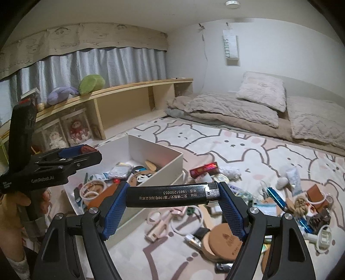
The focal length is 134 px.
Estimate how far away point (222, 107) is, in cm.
82.0
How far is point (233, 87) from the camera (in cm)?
107.2
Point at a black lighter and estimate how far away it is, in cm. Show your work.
Location: (168, 194)
Opposite edges: (172, 185), (173, 207)
Apparent size = √((173 − 172)² + (207 − 185)²) = 22 px
Real size ≈ 1.8 cm
Depth = focal length × real size / apparent size = 134 × 1.8 / 22 = 11.0 cm
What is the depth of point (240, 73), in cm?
96.0
